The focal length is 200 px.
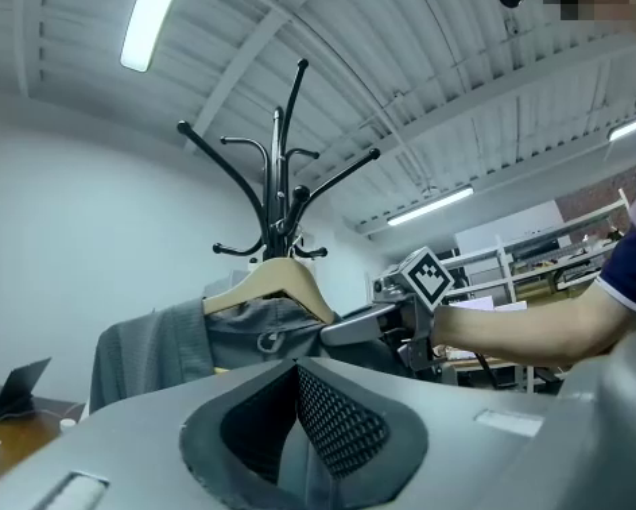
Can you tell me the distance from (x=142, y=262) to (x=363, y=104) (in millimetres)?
2126

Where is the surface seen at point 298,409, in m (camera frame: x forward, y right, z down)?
(0.098, -0.009, 0.086)

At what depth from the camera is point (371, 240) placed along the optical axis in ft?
12.848

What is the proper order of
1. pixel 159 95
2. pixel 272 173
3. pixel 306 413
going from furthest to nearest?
1. pixel 159 95
2. pixel 272 173
3. pixel 306 413

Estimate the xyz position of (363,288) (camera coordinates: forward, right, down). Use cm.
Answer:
(310.5, 69.5, 50.6)

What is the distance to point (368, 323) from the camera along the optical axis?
241 mm

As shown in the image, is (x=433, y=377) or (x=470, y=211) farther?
(x=470, y=211)

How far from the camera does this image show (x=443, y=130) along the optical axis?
173.0 centimetres

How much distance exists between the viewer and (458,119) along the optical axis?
1.440 metres

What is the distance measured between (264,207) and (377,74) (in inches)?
65.43

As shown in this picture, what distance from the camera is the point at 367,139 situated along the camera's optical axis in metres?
1.878

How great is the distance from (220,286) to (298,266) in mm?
1051

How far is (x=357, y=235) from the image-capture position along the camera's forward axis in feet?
11.473

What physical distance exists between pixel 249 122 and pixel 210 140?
1.495 feet

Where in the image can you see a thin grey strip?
(314,497)

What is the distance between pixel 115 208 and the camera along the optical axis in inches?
39.17

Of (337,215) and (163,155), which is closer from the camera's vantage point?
(163,155)

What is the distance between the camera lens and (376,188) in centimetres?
266.1
